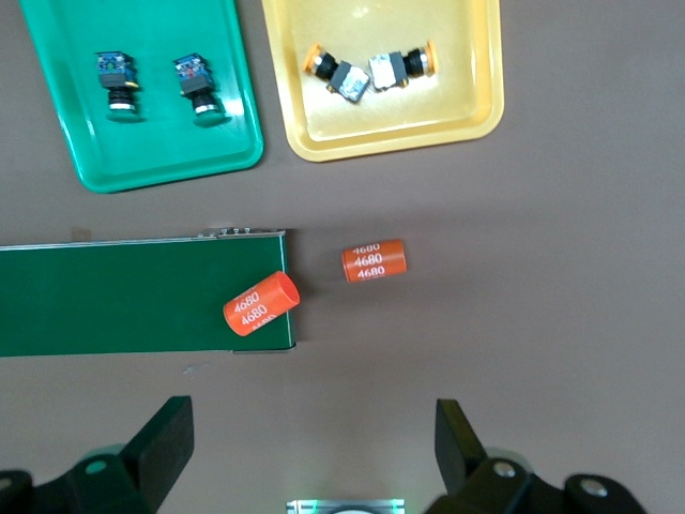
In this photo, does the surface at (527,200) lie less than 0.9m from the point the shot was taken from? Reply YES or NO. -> YES.
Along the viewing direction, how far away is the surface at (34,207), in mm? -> About 578mm from the camera.
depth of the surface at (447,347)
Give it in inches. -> Close to 23.8in.
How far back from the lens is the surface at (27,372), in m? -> It's about 0.649m away.
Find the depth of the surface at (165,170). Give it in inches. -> It's roughly 21.5in from the lens.
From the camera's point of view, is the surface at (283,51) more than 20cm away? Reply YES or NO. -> YES.
